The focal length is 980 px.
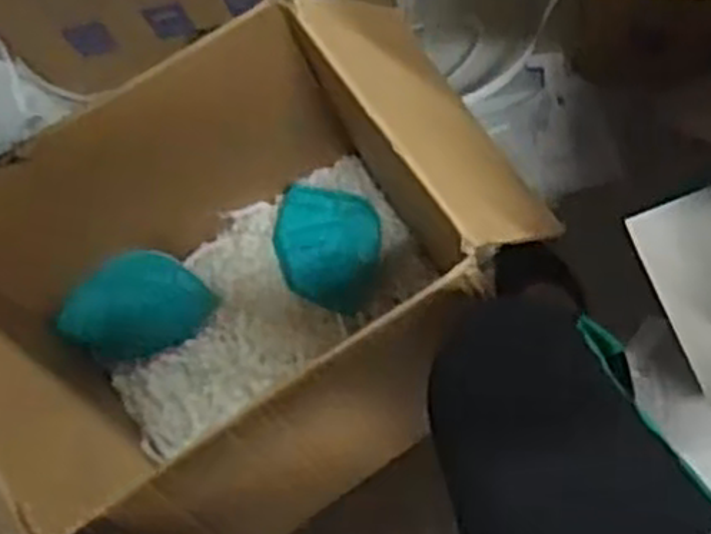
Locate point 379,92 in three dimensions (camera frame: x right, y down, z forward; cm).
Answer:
(2.1, -13.9, 78.7)

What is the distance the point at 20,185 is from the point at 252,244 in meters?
0.266

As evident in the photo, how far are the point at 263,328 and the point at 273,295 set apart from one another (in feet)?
0.112

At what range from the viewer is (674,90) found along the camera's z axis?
1.002 m

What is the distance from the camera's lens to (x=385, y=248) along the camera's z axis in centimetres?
103.9

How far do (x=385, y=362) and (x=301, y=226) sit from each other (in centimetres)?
33.3

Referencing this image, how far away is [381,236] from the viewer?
101.9 cm

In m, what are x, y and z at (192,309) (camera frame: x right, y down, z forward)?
(-0.158, 0.042, 1.062)

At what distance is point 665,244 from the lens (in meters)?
0.691

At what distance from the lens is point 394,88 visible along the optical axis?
2.642 ft

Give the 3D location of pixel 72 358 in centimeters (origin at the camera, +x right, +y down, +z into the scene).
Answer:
(-26.3, 8.6, 103.5)

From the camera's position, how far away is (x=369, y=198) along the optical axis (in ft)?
3.480

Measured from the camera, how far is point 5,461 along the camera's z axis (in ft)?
2.742

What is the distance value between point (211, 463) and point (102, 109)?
0.315 meters

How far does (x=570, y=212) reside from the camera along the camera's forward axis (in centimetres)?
103.4

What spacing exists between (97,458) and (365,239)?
12.11 inches

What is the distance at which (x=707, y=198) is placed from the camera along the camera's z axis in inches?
27.41

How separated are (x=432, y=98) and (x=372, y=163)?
19.2cm
